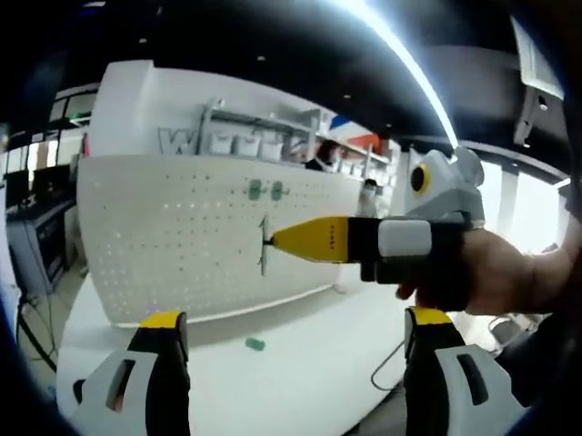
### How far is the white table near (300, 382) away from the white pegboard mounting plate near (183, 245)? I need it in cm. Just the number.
34.5

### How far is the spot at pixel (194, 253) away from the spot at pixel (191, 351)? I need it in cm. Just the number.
21.0

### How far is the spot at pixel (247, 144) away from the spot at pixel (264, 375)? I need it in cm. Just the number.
222.7

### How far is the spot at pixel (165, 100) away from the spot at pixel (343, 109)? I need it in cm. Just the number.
315.1

